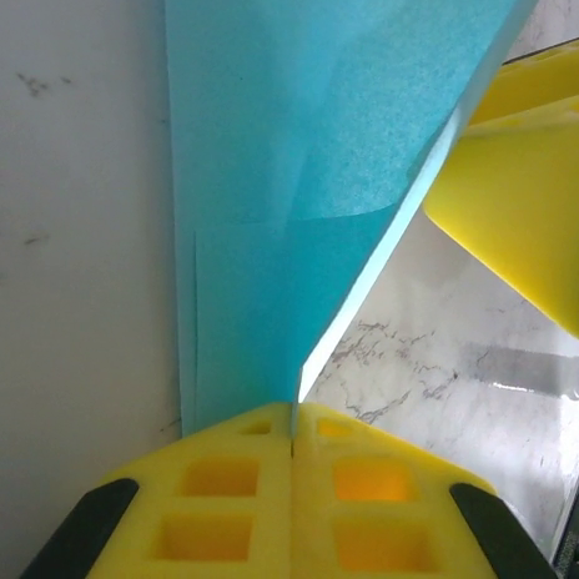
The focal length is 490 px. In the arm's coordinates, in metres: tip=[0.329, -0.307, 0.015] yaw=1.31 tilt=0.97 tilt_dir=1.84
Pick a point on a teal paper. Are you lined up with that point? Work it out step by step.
Teal paper: at (318, 89)
Spot straight below the gripper: (270, 422)
Gap right in the image ≈ 0.002 m
Gap up in the image ≈ 0.064 m
Image right, in the arm's axes = (cos(yaw), sin(yaw)) = (cos(1.31), sin(1.31)) = (0.258, 0.966)
Image up, in the arm's axes = (-sin(yaw), cos(yaw)) = (-0.966, 0.258)
Move = gap right * image right + gap up * image up = 0.002 * (0.258, 0.966) + 0.064 * (-0.966, 0.258) = (-0.061, 0.018) m
Goal = tip + move = (0.329, -0.307) + (-0.061, 0.018) = (0.268, -0.289) m
Distance to move = sqrt((-0.061)^2 + 0.018^2) = 0.064 m
Lined up (within 0.02 m)? 0.064 >= 0.02, so no
